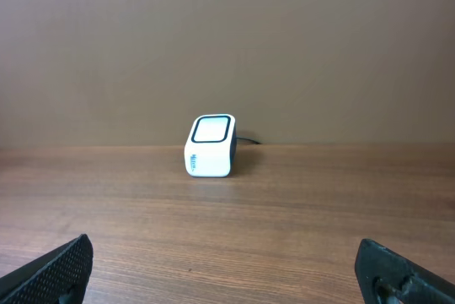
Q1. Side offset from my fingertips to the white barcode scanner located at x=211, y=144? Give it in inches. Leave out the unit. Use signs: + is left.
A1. 1.1

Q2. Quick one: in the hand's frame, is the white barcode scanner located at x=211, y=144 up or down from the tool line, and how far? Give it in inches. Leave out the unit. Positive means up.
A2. -5.2

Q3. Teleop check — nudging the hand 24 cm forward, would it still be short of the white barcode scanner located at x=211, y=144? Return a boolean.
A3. True

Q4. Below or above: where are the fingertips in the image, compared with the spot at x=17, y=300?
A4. Above

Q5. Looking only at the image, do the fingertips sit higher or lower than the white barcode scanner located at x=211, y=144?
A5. Lower

